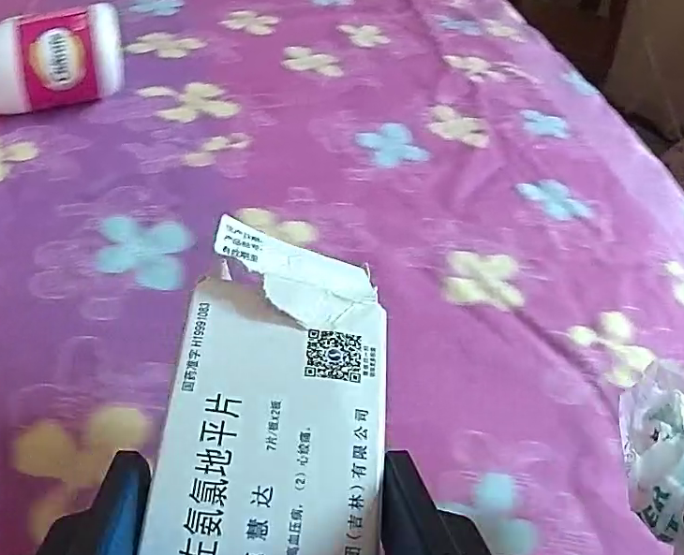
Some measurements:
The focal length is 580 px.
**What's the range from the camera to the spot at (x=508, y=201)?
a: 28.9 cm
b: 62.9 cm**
a

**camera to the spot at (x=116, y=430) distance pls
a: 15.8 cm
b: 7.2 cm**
a

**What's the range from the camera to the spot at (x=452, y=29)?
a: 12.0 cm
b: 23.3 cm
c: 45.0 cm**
c

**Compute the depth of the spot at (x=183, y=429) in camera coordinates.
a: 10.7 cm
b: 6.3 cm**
a

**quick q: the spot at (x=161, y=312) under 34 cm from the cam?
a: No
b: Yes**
b

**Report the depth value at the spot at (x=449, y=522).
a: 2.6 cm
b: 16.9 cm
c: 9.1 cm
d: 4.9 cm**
c

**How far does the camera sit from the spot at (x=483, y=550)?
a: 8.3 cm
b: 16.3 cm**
a

